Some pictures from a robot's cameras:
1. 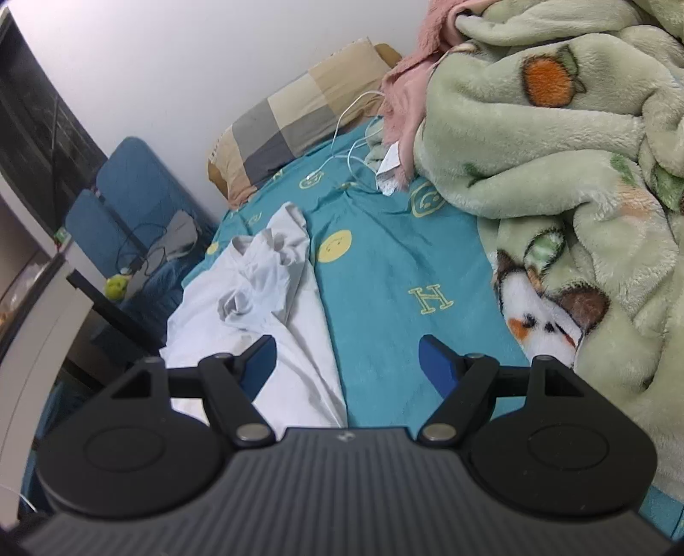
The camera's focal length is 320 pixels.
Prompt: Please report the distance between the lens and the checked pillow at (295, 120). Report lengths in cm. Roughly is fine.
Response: 93 cm

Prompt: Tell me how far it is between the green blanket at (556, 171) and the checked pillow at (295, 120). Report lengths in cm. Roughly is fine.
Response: 90 cm

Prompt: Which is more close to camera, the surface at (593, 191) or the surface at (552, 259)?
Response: the surface at (593, 191)

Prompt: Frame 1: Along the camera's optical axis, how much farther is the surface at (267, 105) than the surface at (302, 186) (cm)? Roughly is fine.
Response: 16 cm

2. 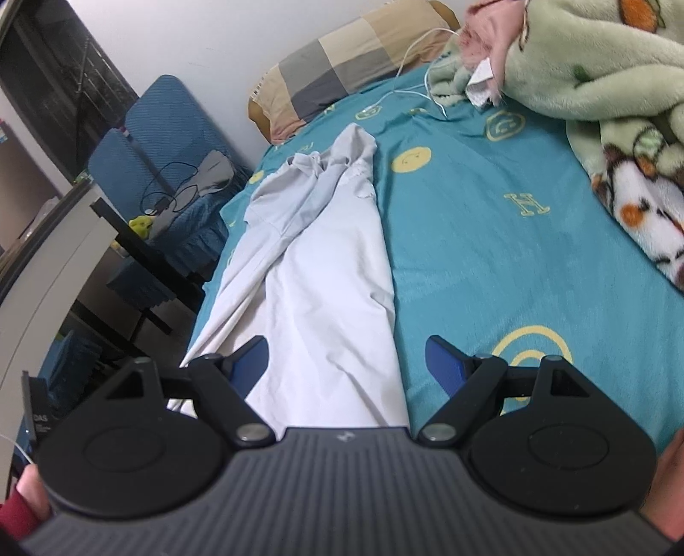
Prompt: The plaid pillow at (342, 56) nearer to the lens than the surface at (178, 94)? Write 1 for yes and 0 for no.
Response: 1

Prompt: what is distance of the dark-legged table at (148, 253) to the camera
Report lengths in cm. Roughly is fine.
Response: 83 cm

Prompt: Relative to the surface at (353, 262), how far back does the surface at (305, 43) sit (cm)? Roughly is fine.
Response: 67 cm

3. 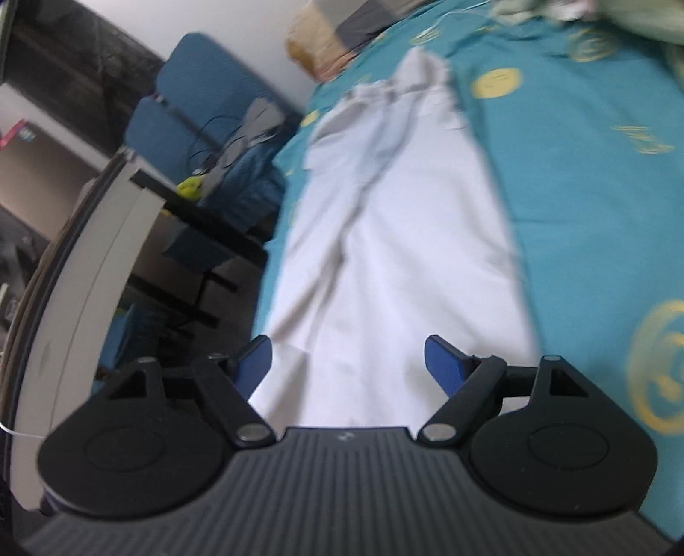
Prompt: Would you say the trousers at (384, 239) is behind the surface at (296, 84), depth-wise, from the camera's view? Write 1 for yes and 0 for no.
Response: 0

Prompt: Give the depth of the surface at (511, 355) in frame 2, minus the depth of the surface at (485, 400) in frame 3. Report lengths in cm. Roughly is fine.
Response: 15 cm

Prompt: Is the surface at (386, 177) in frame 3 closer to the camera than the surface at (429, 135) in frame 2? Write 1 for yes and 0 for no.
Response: 1

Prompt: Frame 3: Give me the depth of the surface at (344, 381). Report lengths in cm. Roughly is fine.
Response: 27 cm

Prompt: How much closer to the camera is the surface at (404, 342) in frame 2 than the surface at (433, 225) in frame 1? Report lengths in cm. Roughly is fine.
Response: 20 cm

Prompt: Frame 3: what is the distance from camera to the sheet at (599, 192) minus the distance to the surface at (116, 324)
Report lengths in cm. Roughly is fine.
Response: -125 cm

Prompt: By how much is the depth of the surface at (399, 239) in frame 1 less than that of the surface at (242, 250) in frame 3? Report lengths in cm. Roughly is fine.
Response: 46 cm

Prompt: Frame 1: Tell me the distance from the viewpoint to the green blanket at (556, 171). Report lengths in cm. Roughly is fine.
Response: 19 cm

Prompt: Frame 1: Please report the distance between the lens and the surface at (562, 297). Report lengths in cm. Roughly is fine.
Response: 18 cm

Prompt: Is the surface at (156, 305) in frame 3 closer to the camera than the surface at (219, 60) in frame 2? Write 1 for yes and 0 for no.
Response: 0

